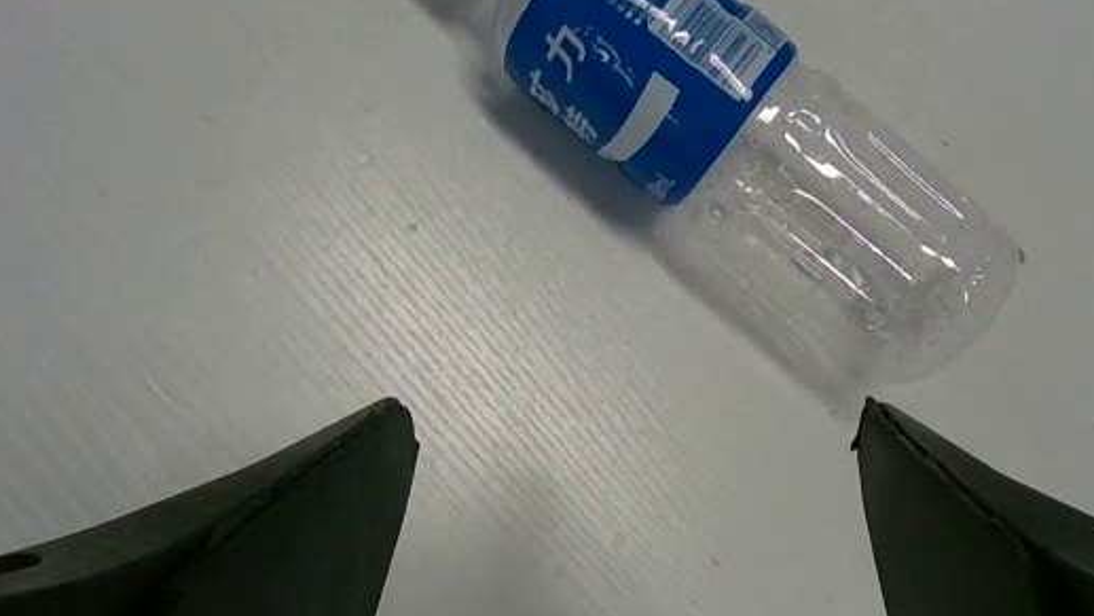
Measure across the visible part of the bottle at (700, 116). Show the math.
Real size ~ 6.1 cm
Endpoints: (639, 186), (778, 30)
Size in the image = sqrt((778 - 639)**2 + (186 - 30)**2) = 209 px
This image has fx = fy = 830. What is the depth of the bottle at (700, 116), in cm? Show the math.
Depth = focal length * real size / size in the image = 830 * 6.1 / 209 = 24.2 cm
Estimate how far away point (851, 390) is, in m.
0.298
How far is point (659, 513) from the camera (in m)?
0.265
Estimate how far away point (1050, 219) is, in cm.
34.9
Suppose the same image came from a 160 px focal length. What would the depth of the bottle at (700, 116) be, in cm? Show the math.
Depth = focal length * real size / size in the image = 160 * 6.1 / 209 = 4.7 cm
